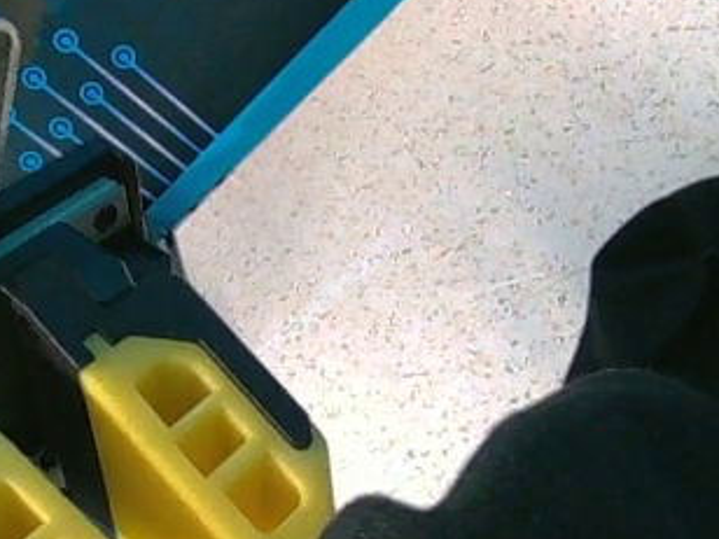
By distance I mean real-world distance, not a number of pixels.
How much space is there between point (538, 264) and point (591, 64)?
0.384 ft

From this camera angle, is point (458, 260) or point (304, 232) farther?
point (304, 232)

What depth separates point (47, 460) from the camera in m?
0.17

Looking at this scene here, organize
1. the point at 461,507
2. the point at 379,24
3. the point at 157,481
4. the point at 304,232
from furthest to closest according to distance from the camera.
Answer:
the point at 379,24 > the point at 304,232 > the point at 157,481 > the point at 461,507

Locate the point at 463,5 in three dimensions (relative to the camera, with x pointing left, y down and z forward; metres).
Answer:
(-0.061, -0.158, 0.575)

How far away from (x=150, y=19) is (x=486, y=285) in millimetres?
366

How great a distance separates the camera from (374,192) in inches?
20.82

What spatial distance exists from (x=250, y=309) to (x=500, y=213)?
0.17 meters

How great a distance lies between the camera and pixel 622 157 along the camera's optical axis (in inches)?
16.61

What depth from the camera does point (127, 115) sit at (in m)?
0.70

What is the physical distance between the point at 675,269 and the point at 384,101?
30.4cm

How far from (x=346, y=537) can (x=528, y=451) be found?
19mm

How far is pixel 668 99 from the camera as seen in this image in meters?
0.42

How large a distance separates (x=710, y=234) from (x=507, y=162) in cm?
16.5

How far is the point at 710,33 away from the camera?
16.91 inches

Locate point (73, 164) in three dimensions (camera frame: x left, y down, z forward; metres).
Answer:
(0.055, -0.020, 0.174)

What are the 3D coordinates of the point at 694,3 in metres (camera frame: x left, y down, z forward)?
(-0.153, -0.121, 0.447)

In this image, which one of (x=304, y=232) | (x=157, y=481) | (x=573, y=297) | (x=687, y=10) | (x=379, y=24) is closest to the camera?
(x=157, y=481)

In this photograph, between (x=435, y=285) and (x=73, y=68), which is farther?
(x=73, y=68)

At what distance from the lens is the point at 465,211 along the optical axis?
0.47 meters

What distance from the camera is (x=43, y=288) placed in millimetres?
151

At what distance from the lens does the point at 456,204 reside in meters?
0.48

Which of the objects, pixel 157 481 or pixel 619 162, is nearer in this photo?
pixel 157 481
